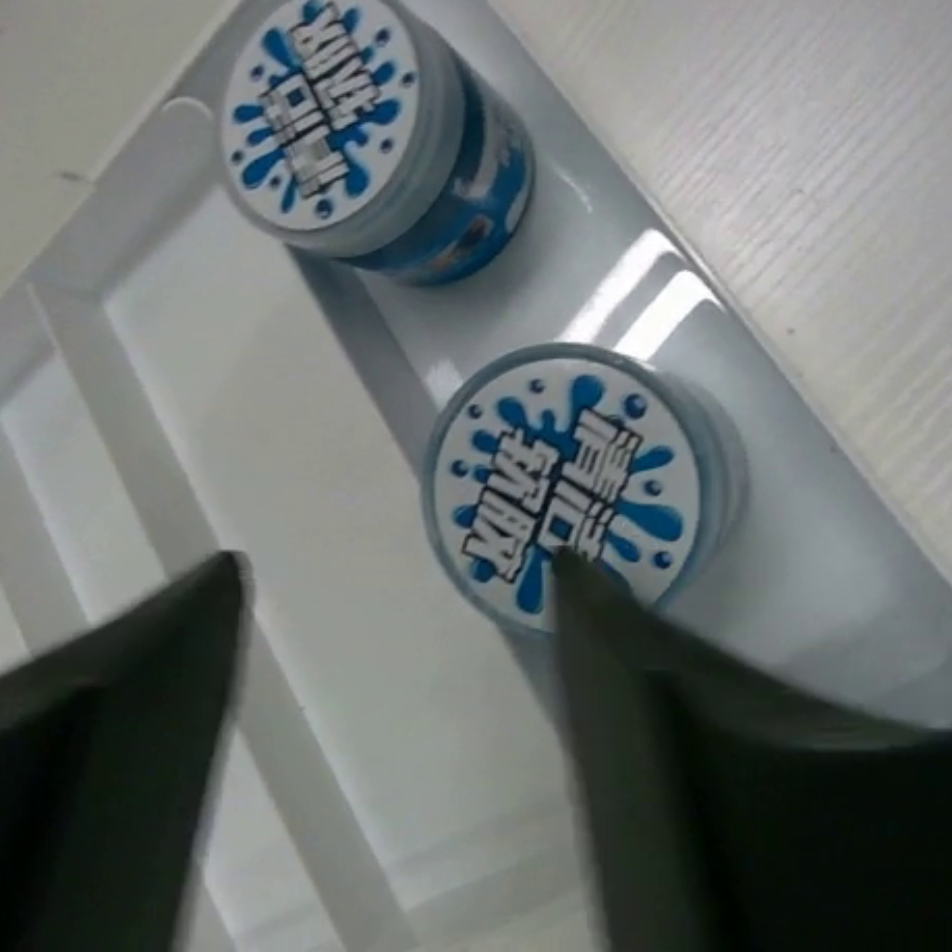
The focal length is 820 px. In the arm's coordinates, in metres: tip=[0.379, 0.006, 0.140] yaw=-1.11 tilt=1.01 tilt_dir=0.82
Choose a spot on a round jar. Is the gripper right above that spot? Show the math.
Round jar: at (372, 152)
Spot straight below the gripper: (482, 553)
Gap right in the picture ≈ -0.023 m
Gap up in the picture ≈ 0.093 m
Picture right, in the arm's axes = (cos(yaw), sin(yaw)) = (cos(-1.11), sin(-1.11)) = (0.445, -0.896)
Picture up, in the arm's axes = (-sin(yaw), cos(yaw)) = (0.896, 0.445)
Move = gap right · picture right + gap up · picture up = -0.023 · (0.445, -0.896) + 0.093 · (0.896, 0.445) = (0.073, 0.062) m
Goal = tip + move = (0.379, 0.006) + (0.073, 0.062) = (0.452, 0.068) m
Distance to move = √(0.073² + 0.062²) = 0.096 m
Lined up (within 0.02 m)? 0.096 ≥ 0.02, so no
